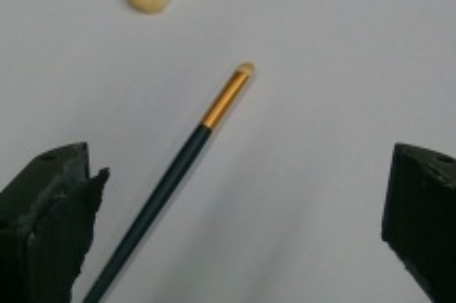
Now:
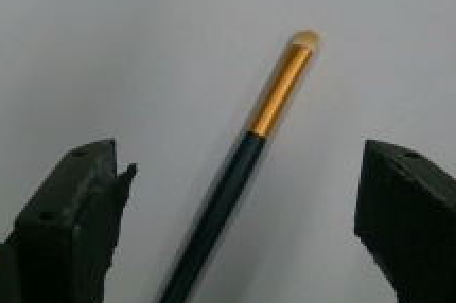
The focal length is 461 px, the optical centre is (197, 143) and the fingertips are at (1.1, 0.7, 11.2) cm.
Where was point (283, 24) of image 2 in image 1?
[232, 58]
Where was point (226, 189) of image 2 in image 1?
[168, 178]
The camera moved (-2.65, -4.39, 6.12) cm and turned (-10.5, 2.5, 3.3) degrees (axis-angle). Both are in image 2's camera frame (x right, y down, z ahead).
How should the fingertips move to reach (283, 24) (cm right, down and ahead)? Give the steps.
Same point in image 1: (232, 58)
Lens distortion: small
Corrected for the turn = (232, 58) rotated by (10.5, -2.5, -3.3) degrees = (205, -35)
Disparity in x = 205 - 283 = -78 px
Pixels from centre = 205 - 197 = 8 px
Depth = (focal length × move right - pixels from centre × move ahead) / disparity = (461 × (-2.65) - 8 × 6.12) / (-78) = (-1221.65 - 48.96) / (-78) = -1270.61 / (-78) = 16.3 cm
Right of the camera = (x - centre x) × depth / focal length = (283 - 197) × 16.3 / 461 = 3.0 cm
Down from the camera = (y - centre y) × depth / focal length = (24 - 143) × 16.3 / 461 = -4.2 cm
Offset = (right, down, depth) - fingertips = (3.0, -4.2, 16.3) - (1.1, 0.7, 11.2) = (1.9, -4.9, 5.1) cm
Between the fingers? no
